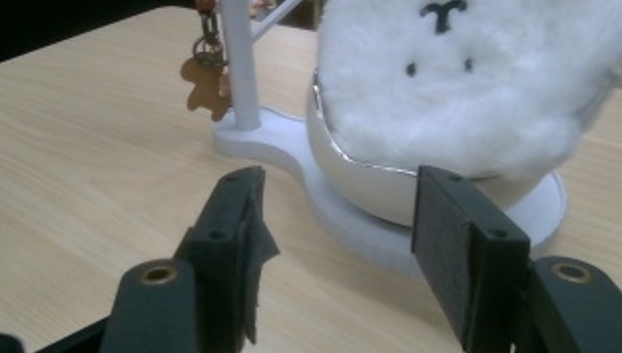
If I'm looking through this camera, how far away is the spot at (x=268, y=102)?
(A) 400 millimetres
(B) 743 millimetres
A
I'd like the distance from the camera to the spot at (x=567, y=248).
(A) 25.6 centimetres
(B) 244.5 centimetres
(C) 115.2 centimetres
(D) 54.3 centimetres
A
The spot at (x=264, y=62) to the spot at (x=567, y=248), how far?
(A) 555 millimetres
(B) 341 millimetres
B
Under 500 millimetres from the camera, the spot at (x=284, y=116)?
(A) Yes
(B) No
A
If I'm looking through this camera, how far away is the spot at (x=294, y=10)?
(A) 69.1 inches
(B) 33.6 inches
A
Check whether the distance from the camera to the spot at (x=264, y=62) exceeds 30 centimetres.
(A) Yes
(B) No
A
